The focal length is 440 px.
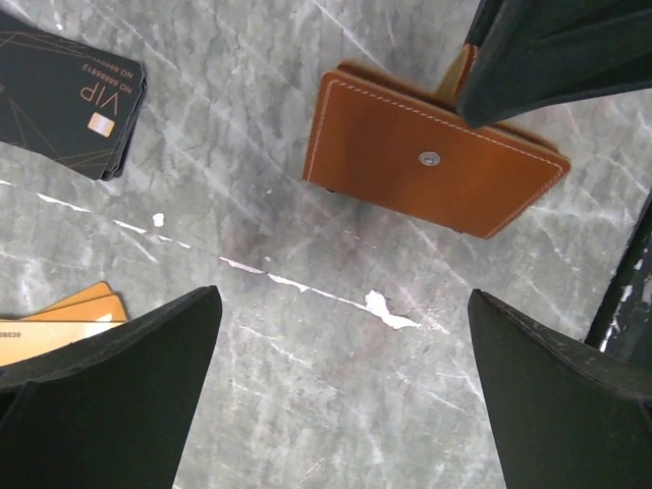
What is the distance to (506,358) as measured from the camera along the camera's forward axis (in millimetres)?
109

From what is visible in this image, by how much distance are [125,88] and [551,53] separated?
0.197 meters

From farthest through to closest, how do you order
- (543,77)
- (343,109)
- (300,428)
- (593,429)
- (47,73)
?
(300,428) > (47,73) > (343,109) > (543,77) > (593,429)

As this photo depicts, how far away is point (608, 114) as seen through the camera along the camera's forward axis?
235 mm

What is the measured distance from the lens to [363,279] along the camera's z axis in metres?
0.246

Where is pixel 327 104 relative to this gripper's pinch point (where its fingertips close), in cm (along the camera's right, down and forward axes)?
(-0.5, -7.4, 2.7)

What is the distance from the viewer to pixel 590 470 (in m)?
0.068

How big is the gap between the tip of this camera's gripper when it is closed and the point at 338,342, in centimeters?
10.9

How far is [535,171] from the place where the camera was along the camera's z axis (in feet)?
0.578

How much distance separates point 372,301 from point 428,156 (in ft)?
0.315

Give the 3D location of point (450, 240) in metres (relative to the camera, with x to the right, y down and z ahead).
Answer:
(0.071, -0.002, 0.244)

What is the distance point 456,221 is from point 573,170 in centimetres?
8.3

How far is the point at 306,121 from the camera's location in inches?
9.25

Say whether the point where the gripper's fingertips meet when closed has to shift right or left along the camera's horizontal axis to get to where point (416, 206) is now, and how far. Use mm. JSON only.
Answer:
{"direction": "right", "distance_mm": 39}

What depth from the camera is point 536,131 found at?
23.6 centimetres

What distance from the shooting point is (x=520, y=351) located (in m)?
0.099

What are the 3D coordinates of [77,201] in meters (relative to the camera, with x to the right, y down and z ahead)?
(-0.129, -0.023, 0.240)

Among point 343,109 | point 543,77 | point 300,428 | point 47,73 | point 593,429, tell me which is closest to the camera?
point 593,429

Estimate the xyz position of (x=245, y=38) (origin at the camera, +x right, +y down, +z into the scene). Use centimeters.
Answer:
(-4.1, -10.6, 22.9)

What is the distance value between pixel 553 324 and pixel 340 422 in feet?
0.456

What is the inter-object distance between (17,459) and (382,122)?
0.151 meters

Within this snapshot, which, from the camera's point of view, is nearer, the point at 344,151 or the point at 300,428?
the point at 344,151

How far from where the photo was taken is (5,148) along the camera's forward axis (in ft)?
0.775

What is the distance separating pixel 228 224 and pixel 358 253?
2.83 inches

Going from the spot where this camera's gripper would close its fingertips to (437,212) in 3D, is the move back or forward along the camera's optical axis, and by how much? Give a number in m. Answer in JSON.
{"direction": "forward", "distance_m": 0.066}

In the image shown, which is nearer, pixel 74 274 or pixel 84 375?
pixel 84 375
